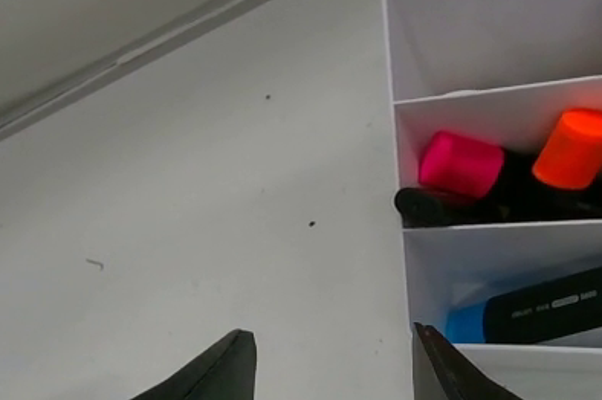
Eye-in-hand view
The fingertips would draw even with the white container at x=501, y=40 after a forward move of 17 cm.
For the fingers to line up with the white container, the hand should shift 7 cm right.
